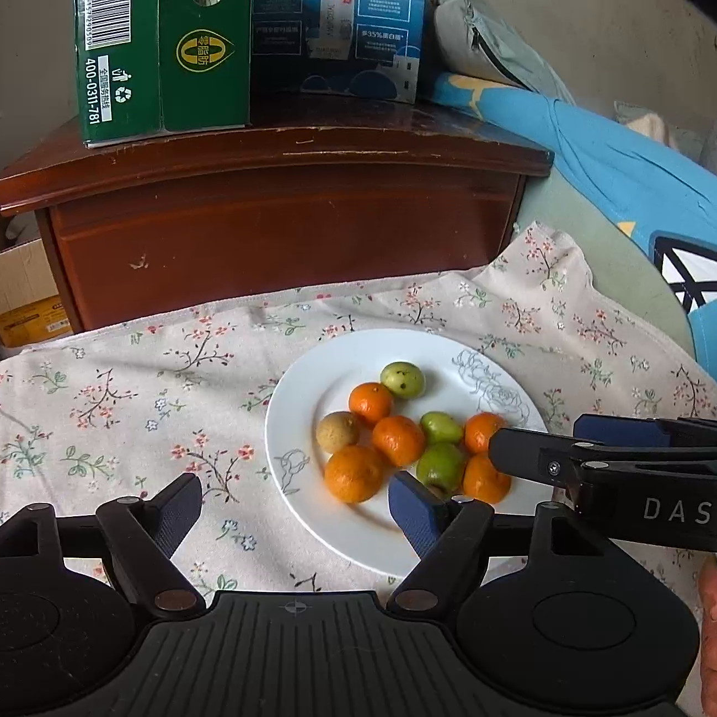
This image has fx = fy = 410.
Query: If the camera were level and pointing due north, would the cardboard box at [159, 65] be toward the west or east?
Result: west
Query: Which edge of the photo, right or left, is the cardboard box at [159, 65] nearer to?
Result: left
